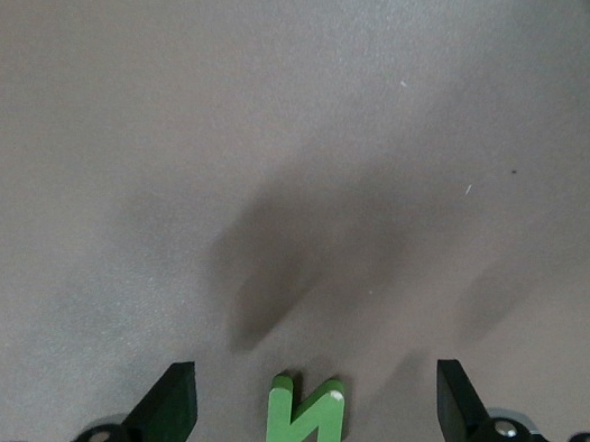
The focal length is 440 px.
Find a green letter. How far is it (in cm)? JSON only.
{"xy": [321, 412], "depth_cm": 17.2}
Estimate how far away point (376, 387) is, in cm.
17.6
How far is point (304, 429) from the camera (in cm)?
17.3
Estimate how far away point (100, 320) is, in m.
0.169
